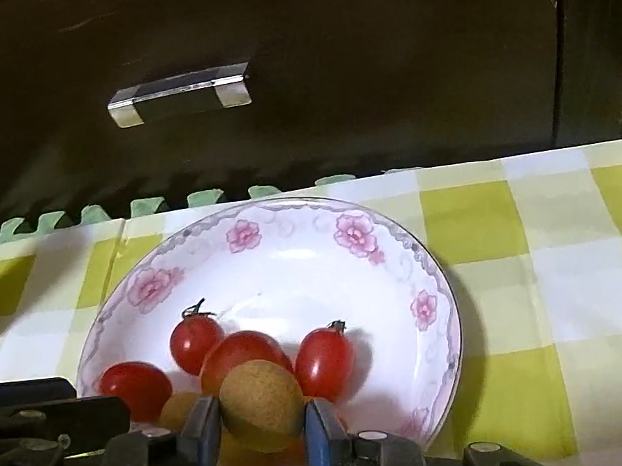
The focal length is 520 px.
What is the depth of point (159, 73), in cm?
29.3
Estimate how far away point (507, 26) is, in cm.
23.1
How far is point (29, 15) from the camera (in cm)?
26.8
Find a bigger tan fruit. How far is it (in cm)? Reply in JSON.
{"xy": [259, 413], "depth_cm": 13.4}
